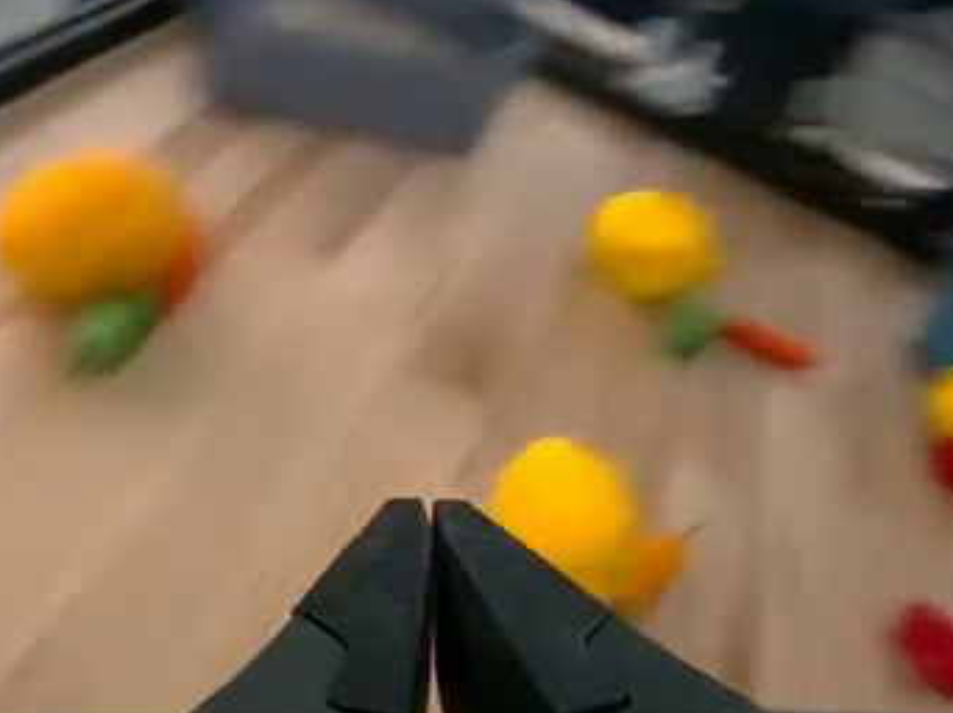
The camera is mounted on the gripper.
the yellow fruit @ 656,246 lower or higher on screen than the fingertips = higher
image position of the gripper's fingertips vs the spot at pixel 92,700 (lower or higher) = higher
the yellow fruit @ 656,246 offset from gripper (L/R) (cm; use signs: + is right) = +15
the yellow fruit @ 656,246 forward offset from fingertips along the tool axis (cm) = 37
